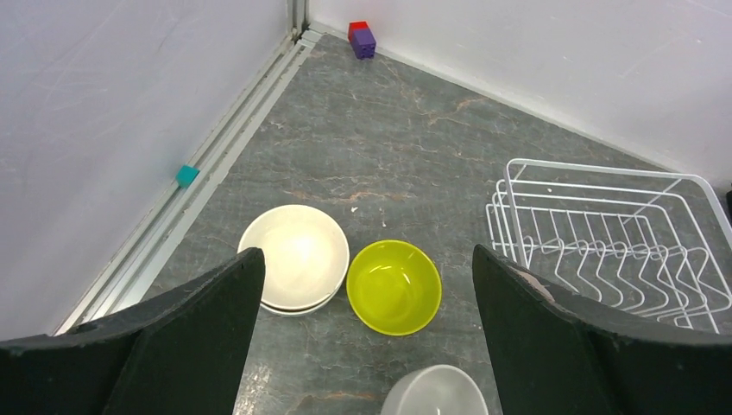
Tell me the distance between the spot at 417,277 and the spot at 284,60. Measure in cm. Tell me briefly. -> Measured point to point, the spot at 417,277 and the spot at 284,60 are 44.3 centimetres apart.
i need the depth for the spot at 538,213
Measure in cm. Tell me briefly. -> Along the camera's viewing axis, the spot at 538,213 is 57.8 centimetres out.
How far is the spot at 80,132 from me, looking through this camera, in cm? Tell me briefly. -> In this image, the depth of the spot at 80,132 is roughly 35.8 centimetres.
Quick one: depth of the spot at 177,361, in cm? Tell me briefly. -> In this image, the depth of the spot at 177,361 is roughly 8.2 centimetres.
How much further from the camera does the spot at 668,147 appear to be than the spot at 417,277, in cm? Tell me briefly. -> The difference in camera distance, the spot at 668,147 minus the spot at 417,277, is 19.3 centimetres.
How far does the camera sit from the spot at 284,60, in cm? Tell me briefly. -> The spot at 284,60 has a depth from the camera of 65.1 centimetres.
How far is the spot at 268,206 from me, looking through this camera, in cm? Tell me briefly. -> From where the picture was taken, the spot at 268,206 is about 50.8 centimetres away.
